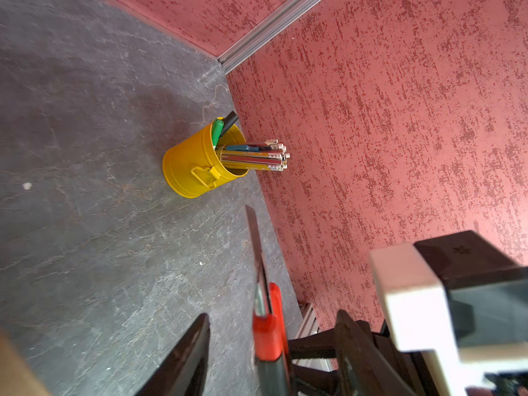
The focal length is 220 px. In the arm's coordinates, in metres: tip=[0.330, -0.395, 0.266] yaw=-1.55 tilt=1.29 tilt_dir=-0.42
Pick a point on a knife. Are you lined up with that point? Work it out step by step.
Knife: pixel (267, 329)
Spot straight below the gripper: (255, 326)
Gap right in the image: about 0.005 m
Gap up in the image: about 0.000 m
Image right, in the arm's axes = (cos(yaw), sin(yaw)) = (cos(-1.55), sin(-1.55)) = (0.021, -1.000)
Image up, in the arm's axes = (-sin(yaw), cos(yaw)) = (1.000, 0.021)
Move = gap right * image right + gap up * image up = 0.005 * (0.021, -1.000) + 0.000 * (1.000, 0.021) = (0.000, -0.005) m
Target = tip + move = (0.330, -0.395) + (0.000, -0.005) = (0.330, -0.400) m
Length of the move = sqrt(0.000^2 + (-0.005)^2) = 0.005 m
Lined up (within 0.02 m)? 0.005 < 0.02, so yes
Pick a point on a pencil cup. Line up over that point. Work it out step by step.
Pencil cup: pixel (198, 164)
Spot straight below the gripper: (255, 326)
Gap right in the image: about 0.062 m, ignoring height (the point only appears left of the landing spot because of the viewpoint)
Gap up in the image: about 0.212 m
Image right, in the arm's axes = (cos(yaw), sin(yaw)) = (cos(-1.55), sin(-1.55)) = (0.021, -1.000)
Image up, in the arm's axes = (-sin(yaw), cos(yaw)) = (1.000, 0.021)
Move = gap right * image right + gap up * image up = 0.062 * (0.021, -1.000) + 0.212 * (1.000, 0.021) = (0.213, -0.058) m
Target = tip + move = (0.330, -0.395) + (0.213, -0.058) = (0.543, -0.453) m
Length of the move = sqrt(0.213^2 + (-0.058)^2) = 0.221 m
Already lined up (within 0.02 m)? 0.221 >= 0.02, so no
